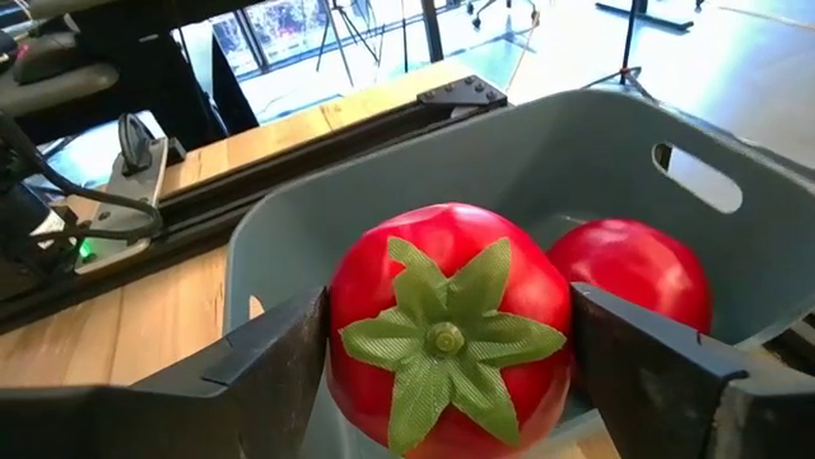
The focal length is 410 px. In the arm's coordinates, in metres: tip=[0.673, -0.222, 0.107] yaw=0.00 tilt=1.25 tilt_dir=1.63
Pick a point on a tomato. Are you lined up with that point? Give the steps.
Tomato: pixel (445, 338)
Spot straight below the gripper: (454, 301)
Offset right in the picture ≈ -0.002 m
Offset up in the picture ≈ -0.021 m
Picture right, in the arm's axes = (cos(yaw), sin(yaw)) = (cos(0.00), sin(0.00)) = (1.000, 0.000)
Picture up, in the arm's axes = (-sin(yaw), cos(yaw)) = (0.000, 1.000)
Move = offset right × picture right + offset up × picture up = -0.002 × (1.000, 0.000) + (-0.021) × (0.000, 1.000) = (-0.002, -0.021) m
New position = tip + move = (0.673, -0.222) + (-0.002, -0.021) = (0.671, -0.243) m
Length of the move = √((-0.002)² + (-0.021)²) = 0.021 m
Lined up (within 0.02 m)? 0.021 ≥ 0.02, so no
